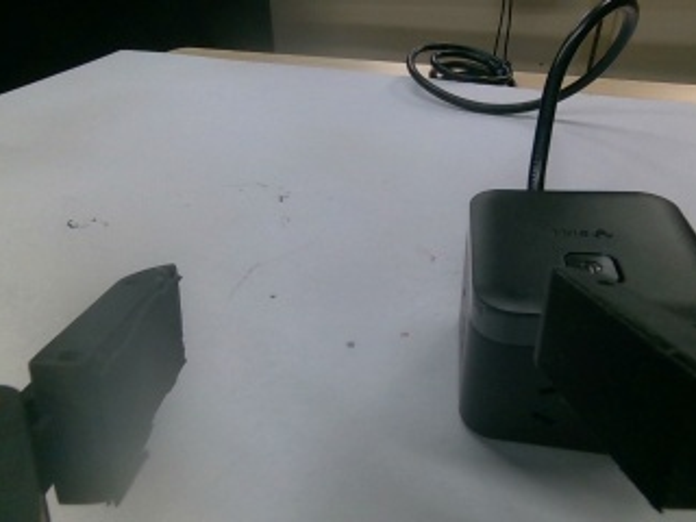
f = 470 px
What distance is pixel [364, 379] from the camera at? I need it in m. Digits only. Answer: 0.174
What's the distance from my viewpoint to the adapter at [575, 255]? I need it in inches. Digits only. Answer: 5.2
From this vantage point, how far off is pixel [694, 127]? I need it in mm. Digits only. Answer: 313
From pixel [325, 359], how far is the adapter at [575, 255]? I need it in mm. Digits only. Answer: 95
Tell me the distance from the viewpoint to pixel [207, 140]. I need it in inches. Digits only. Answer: 14.1
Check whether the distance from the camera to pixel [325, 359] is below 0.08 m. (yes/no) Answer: No
